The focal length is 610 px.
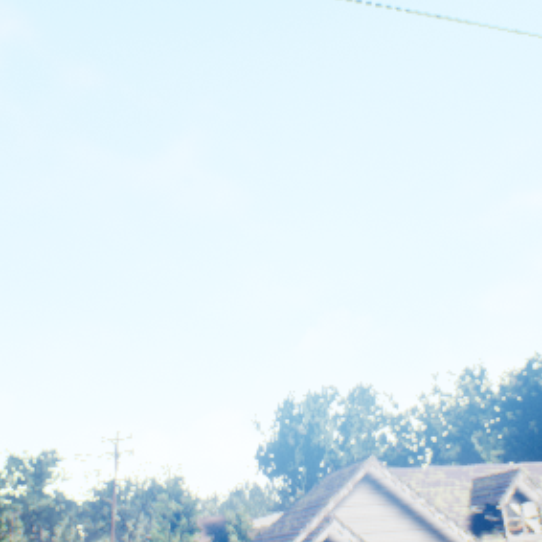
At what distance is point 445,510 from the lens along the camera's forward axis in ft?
97.9

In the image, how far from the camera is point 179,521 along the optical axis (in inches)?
2205

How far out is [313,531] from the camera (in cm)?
2510

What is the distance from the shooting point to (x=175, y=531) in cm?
5617

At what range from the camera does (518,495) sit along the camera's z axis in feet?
95.0

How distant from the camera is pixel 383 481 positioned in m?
27.5
